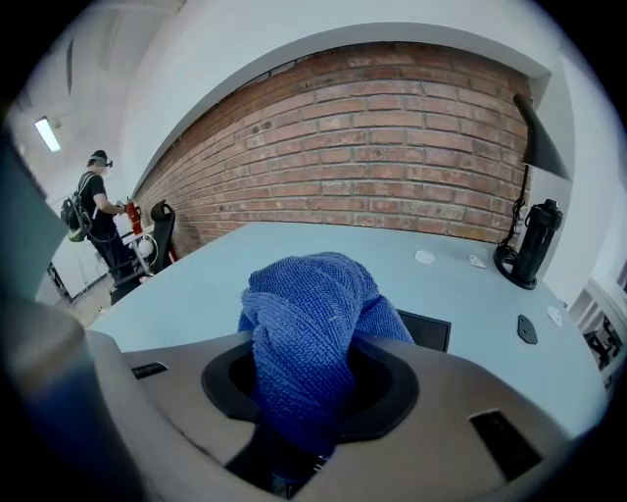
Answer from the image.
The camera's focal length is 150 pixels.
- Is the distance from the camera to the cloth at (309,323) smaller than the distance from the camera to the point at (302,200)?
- yes
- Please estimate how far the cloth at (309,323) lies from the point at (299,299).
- The distance separating the cloth at (309,323) and the point at (299,299) is roughly 14 millimetres.
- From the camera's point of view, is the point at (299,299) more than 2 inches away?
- yes
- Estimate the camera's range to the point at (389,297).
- Seen from the camera, the point at (389,297) lies at a depth of 240 millimetres.
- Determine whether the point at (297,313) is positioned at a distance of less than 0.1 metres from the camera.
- yes
